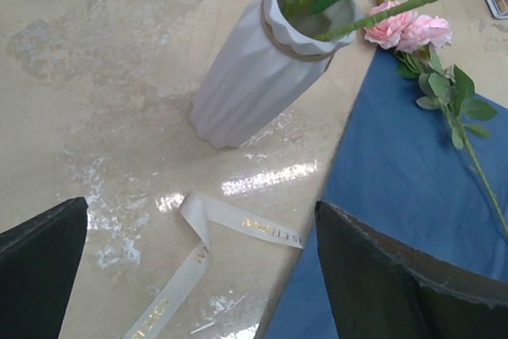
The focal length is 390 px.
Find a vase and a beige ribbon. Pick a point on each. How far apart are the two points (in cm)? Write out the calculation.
Vase: at (267, 64), depth: about 28.3 cm
Beige ribbon: at (200, 208), depth: about 42.2 cm
Offset in the image plane: about 13.8 cm
Depth offset = 42.2 - 28.3 = 13.9 cm
Straight-line distance = sqrt(offset in the image plane^2 + depth offset^2) = sqrt(13.8^2 + 13.9^2) = 19.6 cm
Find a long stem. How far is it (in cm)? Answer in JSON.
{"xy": [460, 125], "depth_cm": 53.7}
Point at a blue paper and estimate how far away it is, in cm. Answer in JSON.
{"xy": [399, 176], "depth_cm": 52.2}
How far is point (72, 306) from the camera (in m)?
0.39
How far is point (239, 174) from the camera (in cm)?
46.7
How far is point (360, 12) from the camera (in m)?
0.27
